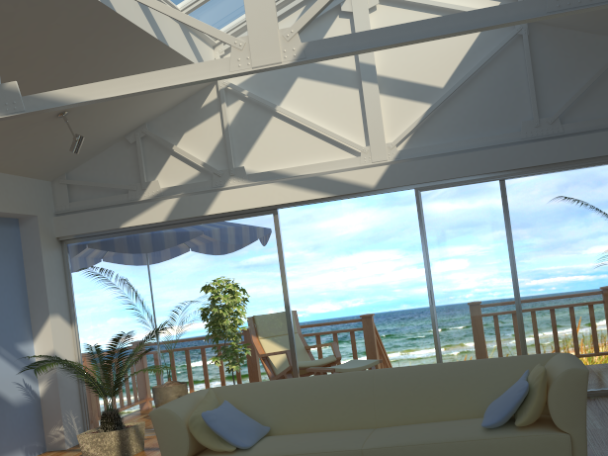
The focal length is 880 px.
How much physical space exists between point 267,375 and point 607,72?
399 centimetres

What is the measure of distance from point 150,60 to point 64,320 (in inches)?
110

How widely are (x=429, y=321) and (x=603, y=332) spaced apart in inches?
271

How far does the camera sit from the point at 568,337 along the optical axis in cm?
748

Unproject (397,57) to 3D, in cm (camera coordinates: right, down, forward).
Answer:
(83, -151, 791)

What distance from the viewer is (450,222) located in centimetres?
773

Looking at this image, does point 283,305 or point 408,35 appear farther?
point 283,305

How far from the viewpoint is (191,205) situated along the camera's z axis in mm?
8172

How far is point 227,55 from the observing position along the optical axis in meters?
8.25

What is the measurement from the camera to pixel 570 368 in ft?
14.8

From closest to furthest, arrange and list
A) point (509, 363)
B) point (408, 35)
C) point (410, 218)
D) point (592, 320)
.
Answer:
point (408, 35), point (509, 363), point (592, 320), point (410, 218)

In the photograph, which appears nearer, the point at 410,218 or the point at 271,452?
the point at 271,452

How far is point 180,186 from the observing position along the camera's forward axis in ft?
27.1

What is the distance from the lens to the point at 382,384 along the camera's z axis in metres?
5.38

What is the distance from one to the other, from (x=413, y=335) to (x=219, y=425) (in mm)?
9635

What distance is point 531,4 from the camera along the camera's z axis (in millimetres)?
3764

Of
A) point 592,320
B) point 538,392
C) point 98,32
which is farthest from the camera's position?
point 592,320

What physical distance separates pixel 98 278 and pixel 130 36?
284cm

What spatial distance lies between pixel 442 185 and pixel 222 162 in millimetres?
2044

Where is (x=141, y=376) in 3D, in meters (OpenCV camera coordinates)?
(-1.56, 1.43, 8.35)

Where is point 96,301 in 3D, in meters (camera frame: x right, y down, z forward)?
(-2.02, 0.71, 8.48)

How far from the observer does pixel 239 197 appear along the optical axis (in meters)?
8.08
